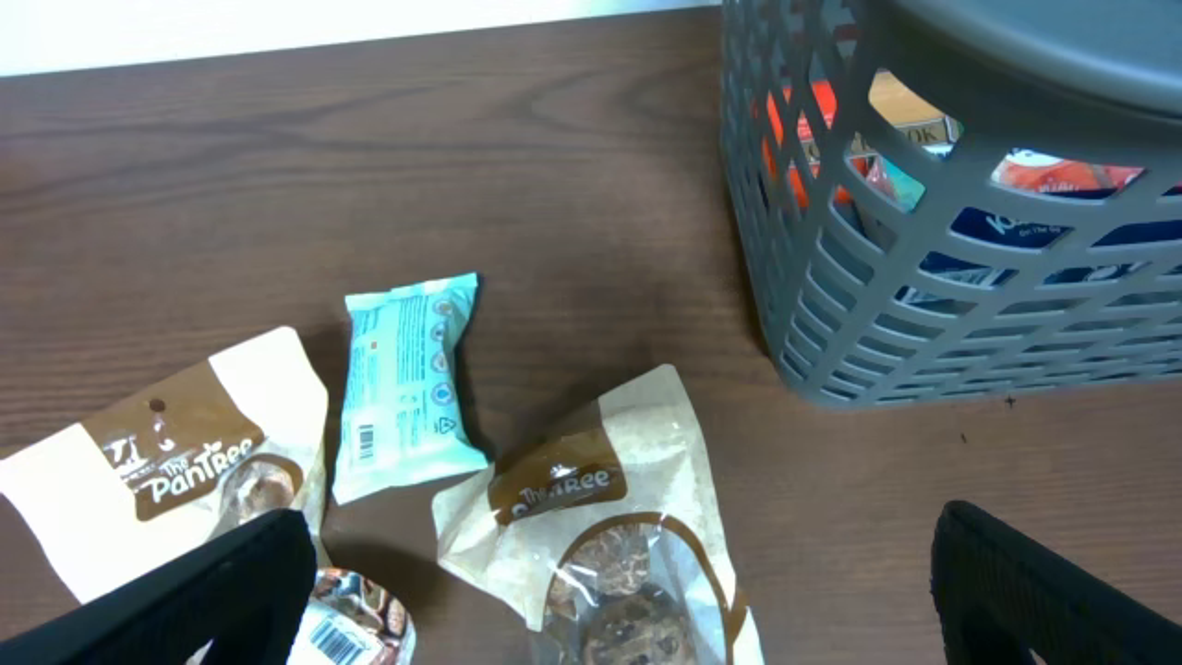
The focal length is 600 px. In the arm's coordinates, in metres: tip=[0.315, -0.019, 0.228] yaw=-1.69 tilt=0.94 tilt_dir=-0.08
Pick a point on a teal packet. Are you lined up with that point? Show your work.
Teal packet: at (403, 440)
Going straight down, the gripper lands at: (611, 610)
Gap right in the picture ≈ -0.112 m
Gap up in the picture ≈ 0.082 m
Picture right, in the arm's axes = (cos(yaw), sin(yaw)) = (cos(-1.69), sin(-1.69)) = (-0.119, -0.993)
Picture up, in the arm's axes = (-sin(yaw), cos(yaw)) = (0.993, -0.119)
Move = gap right * picture right + gap up * picture up = -0.112 * (-0.119, -0.993) + 0.082 * (0.993, -0.119) = (0.095, 0.101) m
Target = tip + move = (0.315, -0.019) + (0.095, 0.101) = (0.410, 0.082) m
Length of the move = sqrt(0.095^2 + 0.101^2) = 0.139 m
Lined up (within 0.02 m)? 0.139 >= 0.02, so no
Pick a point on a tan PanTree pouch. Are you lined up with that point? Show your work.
Tan PanTree pouch: at (580, 527)
Going straight down, the gripper lands at: (611, 610)
Gap right in the picture ≈ -0.014 m
Gap up in the picture ≈ 0.036 m
Picture right, in the arm's axes = (cos(yaw), sin(yaw)) = (cos(-1.69), sin(-1.69)) = (-0.119, -0.993)
Picture up, in the arm's axes = (-sin(yaw), cos(yaw)) = (0.993, -0.119)
Move = gap right * picture right + gap up * picture up = -0.014 * (-0.119, -0.993) + 0.036 * (0.993, -0.119) = (0.037, 0.010) m
Target = tip + move = (0.315, -0.019) + (0.037, 0.010) = (0.352, -0.009) m
Length of the move = sqrt(0.037^2 + 0.010^2) = 0.038 m
Lined up (within 0.02 m)? 0.038 >= 0.02, so no
